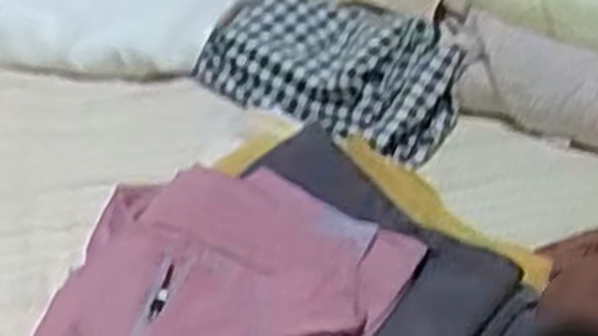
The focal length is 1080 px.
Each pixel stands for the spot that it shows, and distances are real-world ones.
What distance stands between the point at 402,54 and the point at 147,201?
0.289 metres

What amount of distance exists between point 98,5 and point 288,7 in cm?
26.9

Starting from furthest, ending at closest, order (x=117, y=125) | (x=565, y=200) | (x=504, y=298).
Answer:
(x=117, y=125) → (x=565, y=200) → (x=504, y=298)

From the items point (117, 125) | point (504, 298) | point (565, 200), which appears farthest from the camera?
point (117, 125)

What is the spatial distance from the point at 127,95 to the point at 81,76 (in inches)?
2.24

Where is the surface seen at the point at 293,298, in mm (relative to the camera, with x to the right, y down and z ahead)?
(-4, 83, 689)

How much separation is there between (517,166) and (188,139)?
283 mm

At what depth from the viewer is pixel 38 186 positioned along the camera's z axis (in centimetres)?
89.4

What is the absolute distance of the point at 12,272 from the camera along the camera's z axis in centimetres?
81.6

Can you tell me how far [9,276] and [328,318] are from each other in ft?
0.905

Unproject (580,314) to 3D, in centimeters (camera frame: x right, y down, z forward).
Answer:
(18.0, 9.4, 69.6)

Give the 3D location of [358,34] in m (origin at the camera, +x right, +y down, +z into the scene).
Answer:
(0.052, -0.116, 0.939)

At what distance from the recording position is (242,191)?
0.756m

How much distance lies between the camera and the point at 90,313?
0.695 m

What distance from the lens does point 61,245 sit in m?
0.838

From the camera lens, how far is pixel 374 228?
0.724 m

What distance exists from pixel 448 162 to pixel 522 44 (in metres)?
0.119

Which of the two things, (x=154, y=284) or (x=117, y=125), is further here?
(x=117, y=125)

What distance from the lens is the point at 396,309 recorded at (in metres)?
0.675

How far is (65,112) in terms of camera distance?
0.988 m

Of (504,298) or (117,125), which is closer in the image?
(504,298)

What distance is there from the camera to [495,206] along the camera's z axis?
87.6 cm
